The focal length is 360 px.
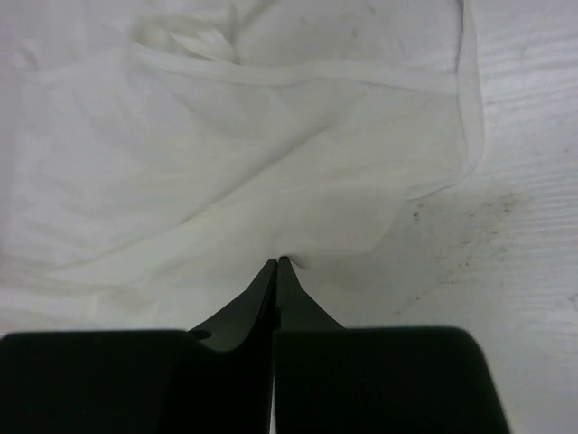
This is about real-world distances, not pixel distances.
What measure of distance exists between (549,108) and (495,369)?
0.366 feet

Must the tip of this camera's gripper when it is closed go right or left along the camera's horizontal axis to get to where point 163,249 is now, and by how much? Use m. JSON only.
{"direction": "left", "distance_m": 0.074}

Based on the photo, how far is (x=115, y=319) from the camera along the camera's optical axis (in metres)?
0.25

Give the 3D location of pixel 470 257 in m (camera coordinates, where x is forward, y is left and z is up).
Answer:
(0.153, -0.078, -0.016)

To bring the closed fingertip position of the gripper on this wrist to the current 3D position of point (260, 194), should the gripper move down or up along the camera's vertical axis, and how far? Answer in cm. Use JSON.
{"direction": "up", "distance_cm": 3.3}

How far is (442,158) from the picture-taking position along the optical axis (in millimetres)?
151

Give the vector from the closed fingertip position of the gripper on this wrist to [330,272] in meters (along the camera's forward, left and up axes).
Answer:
(0.030, -0.025, -0.007)

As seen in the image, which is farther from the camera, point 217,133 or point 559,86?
point 217,133

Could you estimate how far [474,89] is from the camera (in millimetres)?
142

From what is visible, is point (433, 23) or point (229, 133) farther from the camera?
point (229, 133)

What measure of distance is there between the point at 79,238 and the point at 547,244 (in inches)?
10.76

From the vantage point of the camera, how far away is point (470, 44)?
140mm

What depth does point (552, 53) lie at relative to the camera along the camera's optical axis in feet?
0.43

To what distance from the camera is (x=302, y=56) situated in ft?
0.55

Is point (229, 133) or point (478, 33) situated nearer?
point (478, 33)

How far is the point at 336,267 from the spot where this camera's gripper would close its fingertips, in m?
0.04

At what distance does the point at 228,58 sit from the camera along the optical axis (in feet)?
0.60

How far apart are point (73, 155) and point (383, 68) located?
20.5 cm

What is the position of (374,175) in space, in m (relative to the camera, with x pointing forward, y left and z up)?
(0.163, -0.038, 0.020)

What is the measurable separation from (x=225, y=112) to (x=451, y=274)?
137mm

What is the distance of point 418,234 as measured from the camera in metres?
0.16

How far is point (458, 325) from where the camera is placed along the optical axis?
159mm

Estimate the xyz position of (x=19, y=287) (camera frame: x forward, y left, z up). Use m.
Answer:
(0.284, 0.220, -0.055)

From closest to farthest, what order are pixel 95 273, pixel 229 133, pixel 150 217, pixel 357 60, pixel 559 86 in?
pixel 559 86
pixel 357 60
pixel 229 133
pixel 150 217
pixel 95 273

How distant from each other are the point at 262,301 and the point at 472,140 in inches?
4.35

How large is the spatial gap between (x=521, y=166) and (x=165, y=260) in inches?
7.59

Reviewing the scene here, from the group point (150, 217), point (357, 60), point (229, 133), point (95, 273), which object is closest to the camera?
point (357, 60)
